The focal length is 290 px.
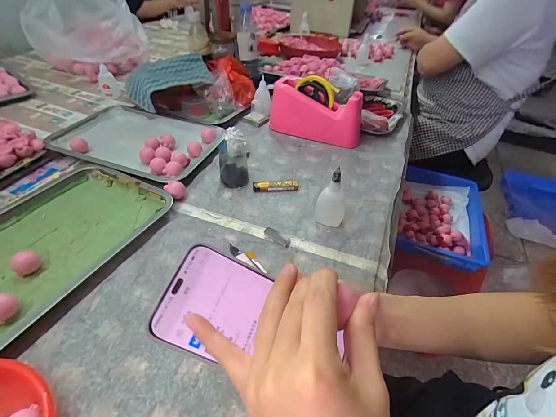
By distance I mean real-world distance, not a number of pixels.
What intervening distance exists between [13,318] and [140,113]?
516mm

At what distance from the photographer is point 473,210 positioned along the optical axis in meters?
0.936

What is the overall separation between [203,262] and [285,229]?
24.1 centimetres

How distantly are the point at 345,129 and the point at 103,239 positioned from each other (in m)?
0.525

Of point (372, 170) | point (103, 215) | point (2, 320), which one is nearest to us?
point (2, 320)

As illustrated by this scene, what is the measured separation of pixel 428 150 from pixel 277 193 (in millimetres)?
713

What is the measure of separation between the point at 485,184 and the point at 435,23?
1.267 meters

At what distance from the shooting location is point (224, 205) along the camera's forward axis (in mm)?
494

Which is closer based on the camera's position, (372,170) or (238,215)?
(238,215)

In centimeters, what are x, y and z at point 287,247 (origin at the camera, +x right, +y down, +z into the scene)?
(1.5, 5.7, 42.8)

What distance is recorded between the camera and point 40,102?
2.494ft

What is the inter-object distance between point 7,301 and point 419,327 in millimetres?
448

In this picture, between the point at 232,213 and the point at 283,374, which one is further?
the point at 232,213

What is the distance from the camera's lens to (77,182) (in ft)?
1.709

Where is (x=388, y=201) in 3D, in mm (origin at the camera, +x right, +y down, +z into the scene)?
(195, -12, 517)

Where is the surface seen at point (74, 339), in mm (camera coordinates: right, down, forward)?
(-225, 145, 324)

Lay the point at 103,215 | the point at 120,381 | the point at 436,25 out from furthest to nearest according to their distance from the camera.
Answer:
the point at 436,25 → the point at 103,215 → the point at 120,381

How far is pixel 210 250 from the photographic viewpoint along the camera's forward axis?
0.229m

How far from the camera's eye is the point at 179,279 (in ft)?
0.703

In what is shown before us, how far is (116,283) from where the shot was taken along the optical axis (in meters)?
0.373

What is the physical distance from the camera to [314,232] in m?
0.450

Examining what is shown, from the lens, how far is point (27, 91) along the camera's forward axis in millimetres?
793
